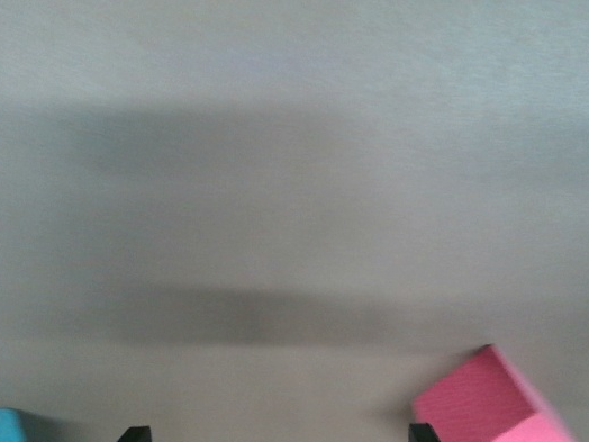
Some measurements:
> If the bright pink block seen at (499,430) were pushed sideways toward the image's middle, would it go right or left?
left
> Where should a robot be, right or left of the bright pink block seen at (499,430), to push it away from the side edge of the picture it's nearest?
right
